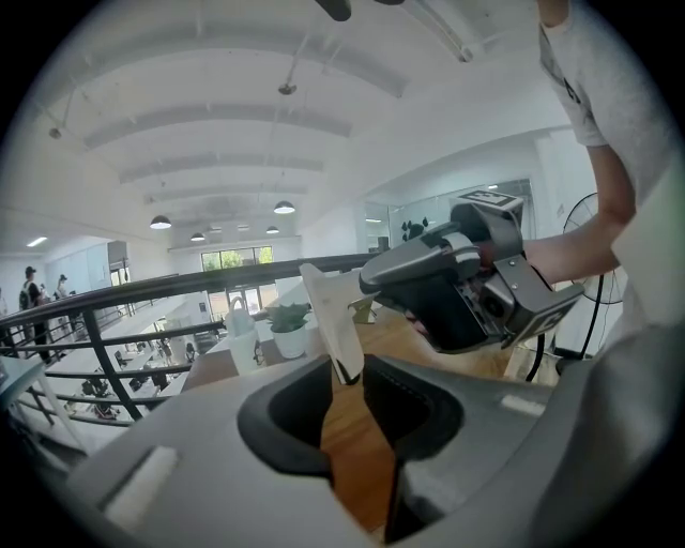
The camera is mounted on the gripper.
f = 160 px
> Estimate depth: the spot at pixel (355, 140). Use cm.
277.3cm
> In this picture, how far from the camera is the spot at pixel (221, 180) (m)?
3.305m
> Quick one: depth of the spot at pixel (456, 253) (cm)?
11.5cm
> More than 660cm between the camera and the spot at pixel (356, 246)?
nope
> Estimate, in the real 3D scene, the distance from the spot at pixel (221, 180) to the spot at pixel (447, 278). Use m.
5.254m
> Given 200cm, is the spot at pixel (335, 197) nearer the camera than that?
nope
